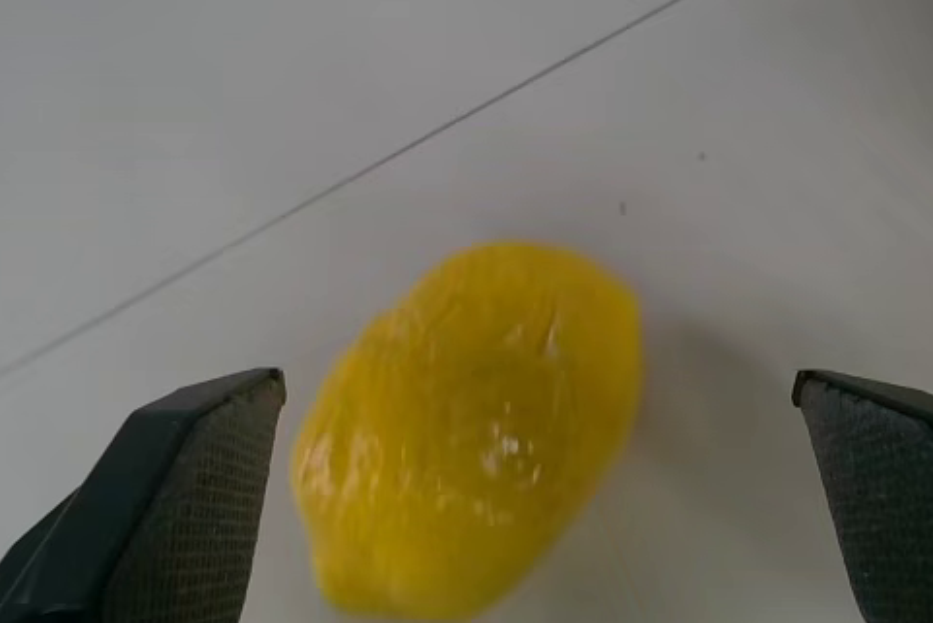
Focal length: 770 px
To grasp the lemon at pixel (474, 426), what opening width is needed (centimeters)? 4.7 cm
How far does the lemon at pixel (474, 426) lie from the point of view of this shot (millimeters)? 120 mm
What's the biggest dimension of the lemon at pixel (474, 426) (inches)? 2.8 in
